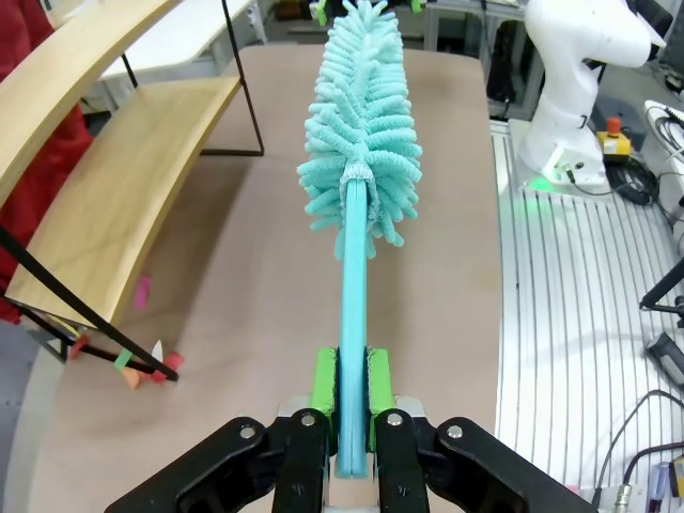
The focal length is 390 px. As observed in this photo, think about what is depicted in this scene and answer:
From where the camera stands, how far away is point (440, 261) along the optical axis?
1.702 ft

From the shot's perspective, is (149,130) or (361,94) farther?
(149,130)

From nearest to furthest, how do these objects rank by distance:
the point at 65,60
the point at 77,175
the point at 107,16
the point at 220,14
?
the point at 65,60 → the point at 107,16 → the point at 77,175 → the point at 220,14

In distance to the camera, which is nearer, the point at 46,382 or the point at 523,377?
the point at 523,377

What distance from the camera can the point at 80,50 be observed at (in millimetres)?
263

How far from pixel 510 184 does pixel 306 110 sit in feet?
1.46

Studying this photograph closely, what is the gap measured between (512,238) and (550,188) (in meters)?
0.17

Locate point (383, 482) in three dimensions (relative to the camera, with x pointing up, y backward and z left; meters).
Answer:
(-0.053, -0.084, -0.008)

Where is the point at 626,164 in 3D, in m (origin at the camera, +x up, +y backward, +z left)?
(0.244, -0.758, -0.677)

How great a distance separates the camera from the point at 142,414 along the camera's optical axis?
1.383 ft

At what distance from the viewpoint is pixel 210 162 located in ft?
2.13

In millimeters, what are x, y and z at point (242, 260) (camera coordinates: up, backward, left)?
(5, -535, 152)

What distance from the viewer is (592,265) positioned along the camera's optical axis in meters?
0.66

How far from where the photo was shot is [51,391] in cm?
129.1

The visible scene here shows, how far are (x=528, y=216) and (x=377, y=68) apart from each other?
0.60m

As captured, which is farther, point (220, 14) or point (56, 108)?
point (220, 14)

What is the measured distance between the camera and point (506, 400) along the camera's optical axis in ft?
1.79

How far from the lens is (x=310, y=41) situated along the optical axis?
2629mm

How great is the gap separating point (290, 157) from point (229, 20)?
0.26m

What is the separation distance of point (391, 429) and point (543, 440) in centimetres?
54.3

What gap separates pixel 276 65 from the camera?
809 millimetres

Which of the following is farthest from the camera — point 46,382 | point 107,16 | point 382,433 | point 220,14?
point 46,382

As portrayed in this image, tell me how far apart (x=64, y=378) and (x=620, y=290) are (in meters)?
0.97
